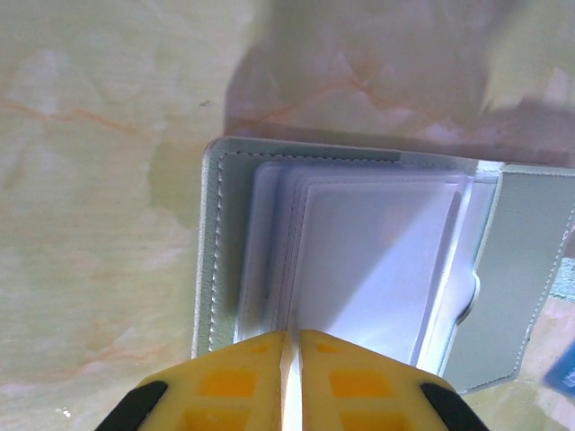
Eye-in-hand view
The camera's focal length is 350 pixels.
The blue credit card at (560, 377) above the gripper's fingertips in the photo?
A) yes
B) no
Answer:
B) no
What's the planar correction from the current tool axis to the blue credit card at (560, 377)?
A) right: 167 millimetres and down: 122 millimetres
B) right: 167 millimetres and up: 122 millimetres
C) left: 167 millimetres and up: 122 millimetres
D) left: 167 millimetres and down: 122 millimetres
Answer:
A) right: 167 millimetres and down: 122 millimetres
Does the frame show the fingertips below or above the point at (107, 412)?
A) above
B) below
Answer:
A) above
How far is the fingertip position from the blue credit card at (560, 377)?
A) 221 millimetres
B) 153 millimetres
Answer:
A) 221 millimetres
